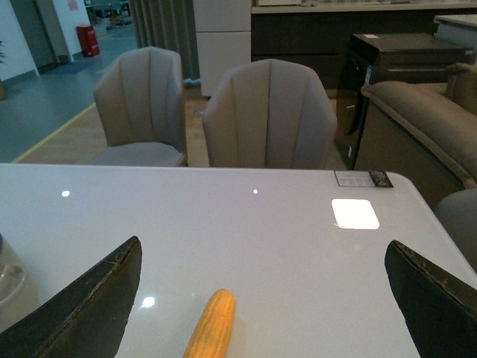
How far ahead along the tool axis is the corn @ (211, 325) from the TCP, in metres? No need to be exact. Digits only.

0.16

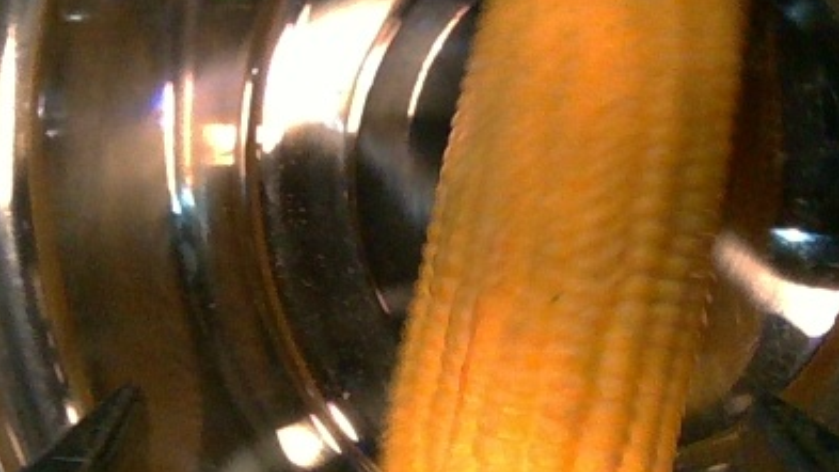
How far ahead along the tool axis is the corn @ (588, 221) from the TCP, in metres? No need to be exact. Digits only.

0.04

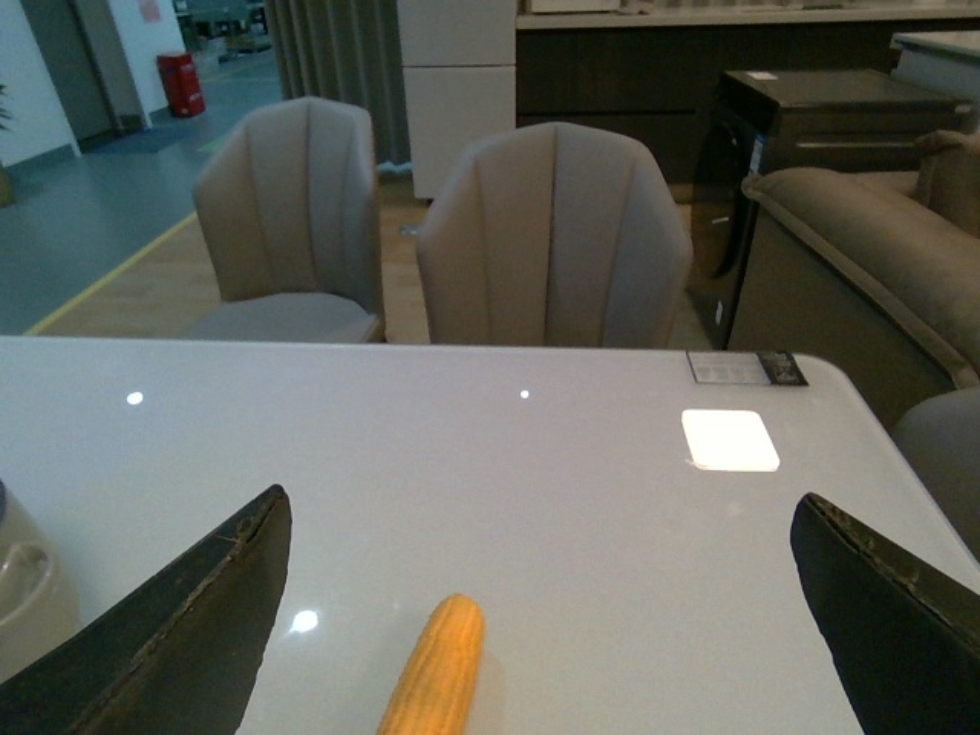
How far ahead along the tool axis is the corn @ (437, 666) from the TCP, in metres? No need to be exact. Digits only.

0.16

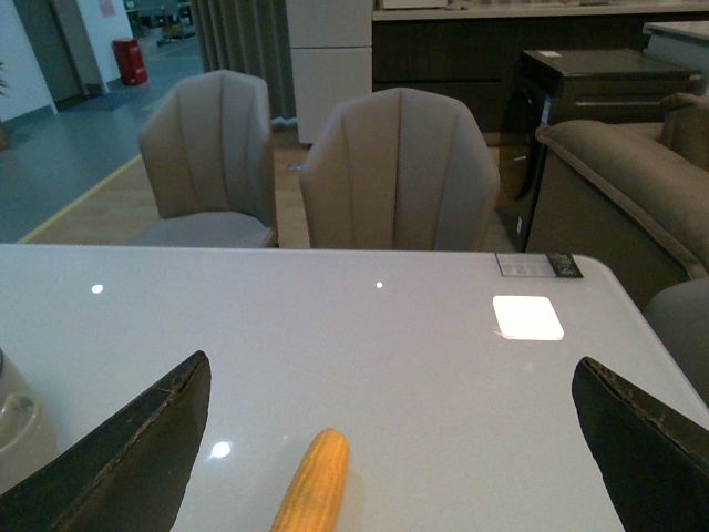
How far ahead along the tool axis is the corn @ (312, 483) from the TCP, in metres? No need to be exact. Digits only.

0.16

